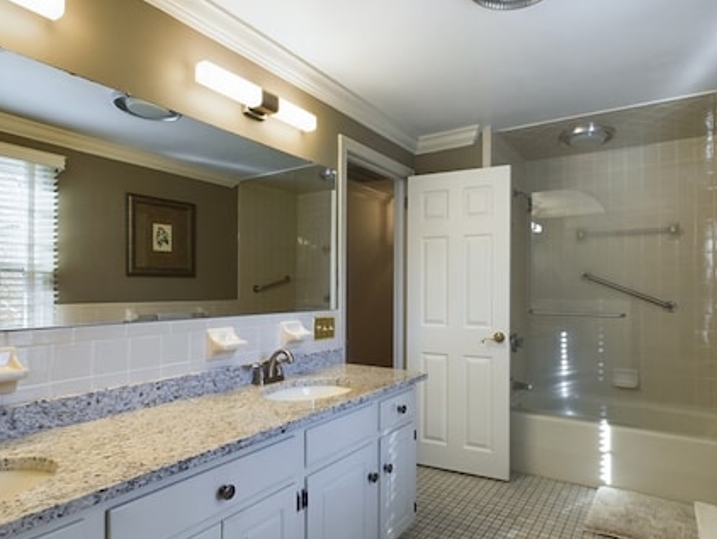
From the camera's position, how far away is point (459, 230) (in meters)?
2.94

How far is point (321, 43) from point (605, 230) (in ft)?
8.62

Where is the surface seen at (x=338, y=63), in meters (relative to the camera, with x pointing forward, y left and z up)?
(2.23, 0.08, 1.03)

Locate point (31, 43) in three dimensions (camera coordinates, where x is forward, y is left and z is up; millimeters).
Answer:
(1419, 957, 672)

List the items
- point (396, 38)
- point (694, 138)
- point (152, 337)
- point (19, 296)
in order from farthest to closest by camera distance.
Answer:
point (694, 138) → point (396, 38) → point (152, 337) → point (19, 296)

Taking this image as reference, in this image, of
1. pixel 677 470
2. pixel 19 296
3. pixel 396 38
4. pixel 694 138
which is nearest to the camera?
pixel 19 296

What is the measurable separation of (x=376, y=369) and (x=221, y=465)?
116 cm

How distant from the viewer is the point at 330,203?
2.51 m

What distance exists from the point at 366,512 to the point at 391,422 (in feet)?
1.22

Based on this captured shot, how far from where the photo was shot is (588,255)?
11.2 feet

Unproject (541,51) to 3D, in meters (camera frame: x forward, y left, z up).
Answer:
(2.00, -0.88, 1.03)

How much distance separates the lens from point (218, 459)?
1246mm

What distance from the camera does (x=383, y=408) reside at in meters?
1.92

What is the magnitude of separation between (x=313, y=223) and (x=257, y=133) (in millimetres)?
547

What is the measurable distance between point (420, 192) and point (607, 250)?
1.63 meters

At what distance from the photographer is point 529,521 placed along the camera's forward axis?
227 centimetres

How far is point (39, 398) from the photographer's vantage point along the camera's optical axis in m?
1.39

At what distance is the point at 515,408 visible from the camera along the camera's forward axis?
118 inches

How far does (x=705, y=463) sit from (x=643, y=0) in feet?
7.92

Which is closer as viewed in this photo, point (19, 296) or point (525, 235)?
point (19, 296)

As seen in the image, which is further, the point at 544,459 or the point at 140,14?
the point at 544,459

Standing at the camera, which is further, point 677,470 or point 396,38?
point 677,470

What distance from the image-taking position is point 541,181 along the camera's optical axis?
142 inches
